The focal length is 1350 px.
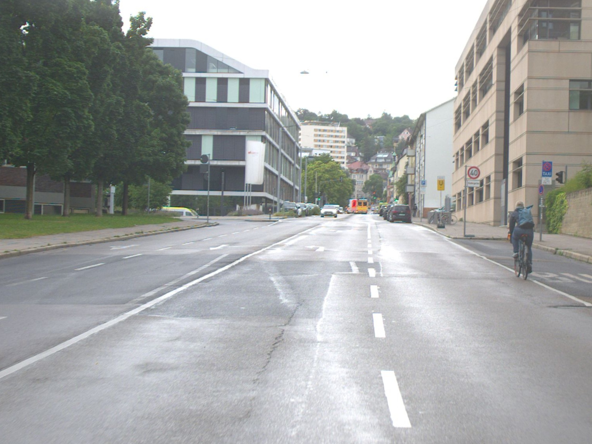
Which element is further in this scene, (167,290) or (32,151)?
(32,151)

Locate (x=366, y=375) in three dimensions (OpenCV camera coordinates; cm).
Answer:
(61, 134, 1180)

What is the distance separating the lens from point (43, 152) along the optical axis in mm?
66925

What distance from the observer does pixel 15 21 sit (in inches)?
2232

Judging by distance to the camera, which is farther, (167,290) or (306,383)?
(167,290)

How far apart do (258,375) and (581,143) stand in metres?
65.5

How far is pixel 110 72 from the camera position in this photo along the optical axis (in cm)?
7696

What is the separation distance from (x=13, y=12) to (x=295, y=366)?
47.6 meters

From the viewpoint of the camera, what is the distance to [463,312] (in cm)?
1875

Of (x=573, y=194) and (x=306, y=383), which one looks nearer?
(x=306, y=383)

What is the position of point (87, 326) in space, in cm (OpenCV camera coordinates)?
(-247, 122, 1589)

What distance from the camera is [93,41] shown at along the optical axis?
6862cm

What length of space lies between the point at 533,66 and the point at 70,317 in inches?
2523

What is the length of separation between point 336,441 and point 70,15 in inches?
2405

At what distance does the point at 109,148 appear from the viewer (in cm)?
7806

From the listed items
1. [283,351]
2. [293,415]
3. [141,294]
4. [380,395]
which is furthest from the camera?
[141,294]

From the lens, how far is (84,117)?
67.2 meters

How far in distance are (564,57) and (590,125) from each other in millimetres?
4063

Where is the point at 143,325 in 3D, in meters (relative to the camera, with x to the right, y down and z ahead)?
(-1.82, 1.23, 16.02)

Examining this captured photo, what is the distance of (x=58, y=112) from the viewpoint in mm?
66608

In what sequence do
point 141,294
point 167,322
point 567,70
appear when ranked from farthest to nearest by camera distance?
point 567,70, point 141,294, point 167,322

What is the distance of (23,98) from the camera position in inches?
2249

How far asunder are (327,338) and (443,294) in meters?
7.35
